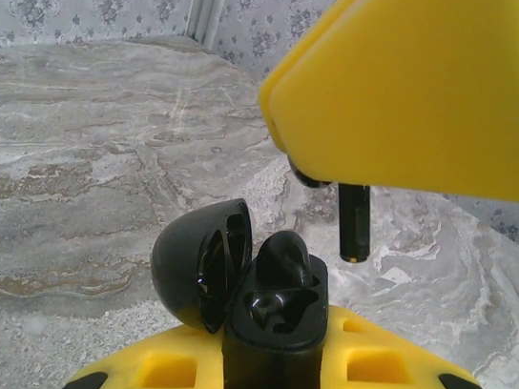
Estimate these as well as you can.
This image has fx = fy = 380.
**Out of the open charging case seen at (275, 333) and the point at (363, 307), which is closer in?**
the open charging case seen at (275, 333)

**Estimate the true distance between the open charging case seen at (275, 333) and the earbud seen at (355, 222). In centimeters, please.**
2.7 centimetres

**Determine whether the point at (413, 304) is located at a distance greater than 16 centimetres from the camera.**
yes

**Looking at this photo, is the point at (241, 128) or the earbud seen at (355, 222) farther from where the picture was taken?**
the point at (241, 128)

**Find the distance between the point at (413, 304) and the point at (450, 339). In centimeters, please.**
4.1 centimetres

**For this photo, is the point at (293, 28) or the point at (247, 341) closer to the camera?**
the point at (247, 341)

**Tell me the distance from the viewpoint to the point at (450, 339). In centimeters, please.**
32.7 centimetres

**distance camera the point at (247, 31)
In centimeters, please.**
70.2 centimetres

